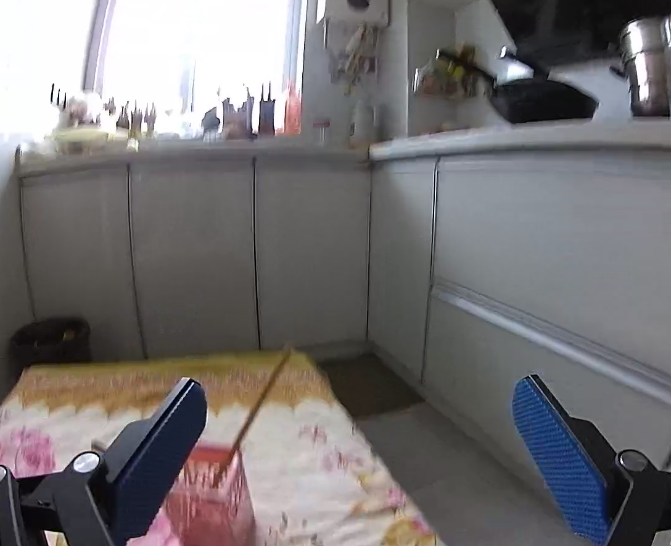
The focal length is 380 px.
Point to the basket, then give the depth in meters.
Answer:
(213, 503), 0.272 meters

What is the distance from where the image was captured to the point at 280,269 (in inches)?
49.09

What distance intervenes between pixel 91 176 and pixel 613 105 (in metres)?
1.61

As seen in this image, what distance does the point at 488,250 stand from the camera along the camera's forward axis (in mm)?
775

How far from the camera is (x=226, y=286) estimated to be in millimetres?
1194

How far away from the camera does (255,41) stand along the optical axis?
5.370 ft

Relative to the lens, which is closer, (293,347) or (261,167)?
(261,167)

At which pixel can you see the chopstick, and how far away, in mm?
(255, 411), 541 mm

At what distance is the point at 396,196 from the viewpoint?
1.13 m

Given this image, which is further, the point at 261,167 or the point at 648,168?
the point at 261,167

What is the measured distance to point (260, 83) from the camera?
5.537 feet

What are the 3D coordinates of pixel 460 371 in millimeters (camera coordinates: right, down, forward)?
(310, 247, 896)

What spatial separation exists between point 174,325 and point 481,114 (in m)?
1.45

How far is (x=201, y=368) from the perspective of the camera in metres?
0.67

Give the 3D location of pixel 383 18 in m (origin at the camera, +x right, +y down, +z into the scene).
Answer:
(0.211, -1.231, 1.539)

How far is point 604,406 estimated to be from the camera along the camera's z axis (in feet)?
1.63

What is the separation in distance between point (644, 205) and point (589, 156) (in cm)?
13.1

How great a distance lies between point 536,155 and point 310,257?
2.686ft

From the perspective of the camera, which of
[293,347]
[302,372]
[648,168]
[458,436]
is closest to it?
[648,168]
